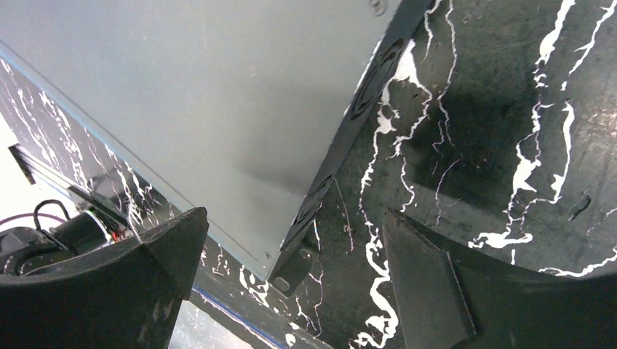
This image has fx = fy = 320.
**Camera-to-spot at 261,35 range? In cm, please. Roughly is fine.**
~12 centimetres

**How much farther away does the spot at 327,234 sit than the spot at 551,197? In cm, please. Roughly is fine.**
~9 centimetres

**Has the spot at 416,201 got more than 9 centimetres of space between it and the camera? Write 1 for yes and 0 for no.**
1

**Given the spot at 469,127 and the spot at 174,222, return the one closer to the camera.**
the spot at 174,222

